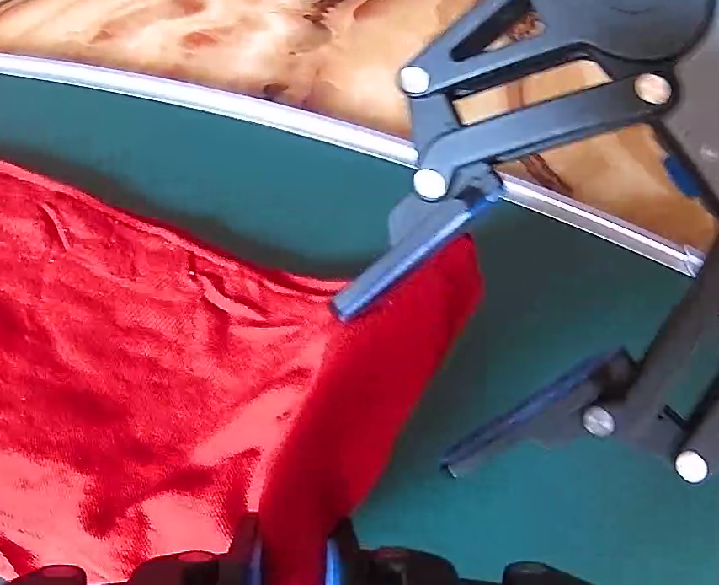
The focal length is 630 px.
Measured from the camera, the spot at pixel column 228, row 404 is 22 cm away.
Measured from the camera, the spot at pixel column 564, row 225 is 31 cm away.
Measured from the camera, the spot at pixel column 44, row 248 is 25 cm away.
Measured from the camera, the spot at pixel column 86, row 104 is 31 cm away.
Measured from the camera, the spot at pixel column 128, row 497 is 19 cm away.
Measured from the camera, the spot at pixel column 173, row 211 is 27 cm away.
